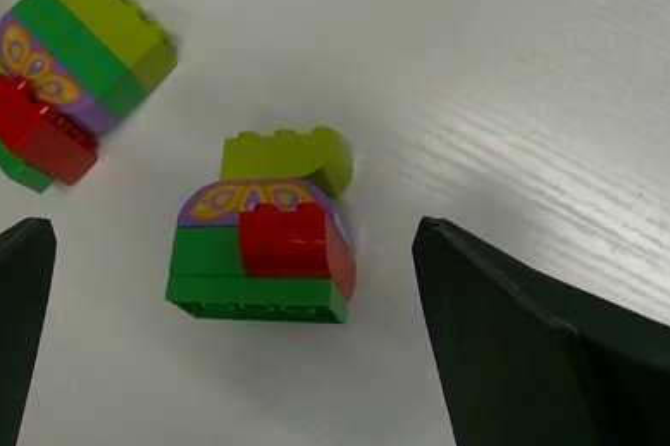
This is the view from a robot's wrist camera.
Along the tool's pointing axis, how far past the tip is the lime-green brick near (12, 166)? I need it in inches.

3.8

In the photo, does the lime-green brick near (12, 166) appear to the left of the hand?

Yes.

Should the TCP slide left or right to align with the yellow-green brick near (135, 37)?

left

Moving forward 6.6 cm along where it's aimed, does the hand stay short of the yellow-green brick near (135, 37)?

Yes.

